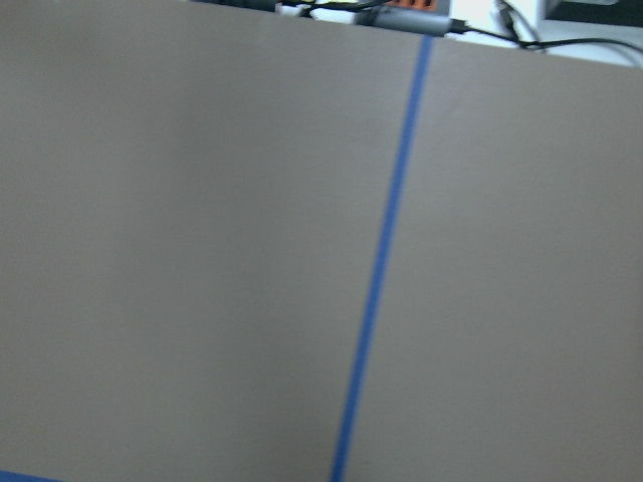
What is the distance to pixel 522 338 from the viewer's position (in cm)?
36.9

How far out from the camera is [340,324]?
1.214ft

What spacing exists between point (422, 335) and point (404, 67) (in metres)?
0.22

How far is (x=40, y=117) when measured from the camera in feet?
1.26

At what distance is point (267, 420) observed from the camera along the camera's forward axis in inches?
14.33

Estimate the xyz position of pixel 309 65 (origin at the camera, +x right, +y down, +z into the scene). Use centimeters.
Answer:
(-1.0, -14.5, 38.7)

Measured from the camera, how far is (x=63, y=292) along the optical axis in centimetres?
37.2

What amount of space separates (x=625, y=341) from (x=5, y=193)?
0.52 m

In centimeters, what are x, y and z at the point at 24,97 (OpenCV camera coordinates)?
(-24.8, -11.8, 38.5)

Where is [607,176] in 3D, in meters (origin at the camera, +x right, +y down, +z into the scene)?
(0.234, -0.052, 0.379)

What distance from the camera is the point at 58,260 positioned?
0.38 metres

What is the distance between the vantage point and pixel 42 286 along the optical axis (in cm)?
37.3

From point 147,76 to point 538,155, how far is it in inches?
12.99

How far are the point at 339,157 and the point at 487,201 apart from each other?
12.6cm

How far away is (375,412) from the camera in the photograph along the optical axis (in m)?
0.36

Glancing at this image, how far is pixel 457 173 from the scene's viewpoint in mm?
380

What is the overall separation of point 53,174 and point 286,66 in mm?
212

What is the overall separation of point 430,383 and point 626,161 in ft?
0.80
